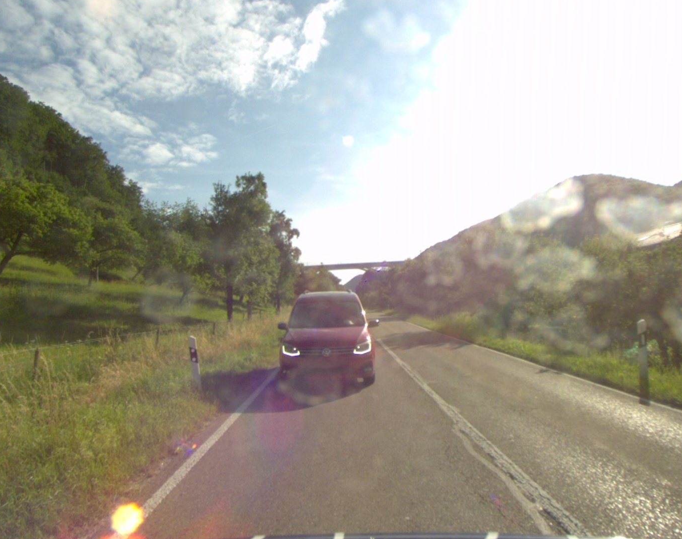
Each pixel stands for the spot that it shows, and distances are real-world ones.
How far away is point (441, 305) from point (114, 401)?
40.1 meters

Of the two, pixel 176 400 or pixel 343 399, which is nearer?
pixel 176 400

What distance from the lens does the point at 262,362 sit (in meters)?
12.4

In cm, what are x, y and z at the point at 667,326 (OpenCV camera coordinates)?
(912, 162, 1267)

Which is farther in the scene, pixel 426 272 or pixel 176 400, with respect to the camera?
pixel 426 272

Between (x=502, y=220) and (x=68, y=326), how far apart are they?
21.9m

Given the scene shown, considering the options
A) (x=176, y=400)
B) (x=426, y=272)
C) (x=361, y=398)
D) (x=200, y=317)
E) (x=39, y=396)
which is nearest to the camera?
(x=176, y=400)

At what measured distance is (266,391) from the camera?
8.59 m

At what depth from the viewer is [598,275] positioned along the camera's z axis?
44.5 feet

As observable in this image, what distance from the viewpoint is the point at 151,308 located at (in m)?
27.0

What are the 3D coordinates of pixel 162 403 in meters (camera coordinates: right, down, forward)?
(-2.80, 2.10, 6.93)

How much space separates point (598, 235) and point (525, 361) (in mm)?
27297

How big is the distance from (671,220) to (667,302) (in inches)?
1439

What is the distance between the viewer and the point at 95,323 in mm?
20919

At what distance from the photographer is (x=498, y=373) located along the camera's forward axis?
9.68m

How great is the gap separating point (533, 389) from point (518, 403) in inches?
51.0

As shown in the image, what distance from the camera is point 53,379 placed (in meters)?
8.70

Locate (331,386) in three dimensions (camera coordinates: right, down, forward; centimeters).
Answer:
(-21, 233, 886)

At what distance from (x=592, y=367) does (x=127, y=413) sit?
8.45 meters

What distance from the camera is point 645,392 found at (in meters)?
7.00

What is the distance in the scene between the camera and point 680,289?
12.5 m

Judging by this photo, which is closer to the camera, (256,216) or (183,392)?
(183,392)

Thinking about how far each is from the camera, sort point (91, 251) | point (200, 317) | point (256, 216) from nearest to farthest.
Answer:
1. point (256, 216)
2. point (91, 251)
3. point (200, 317)
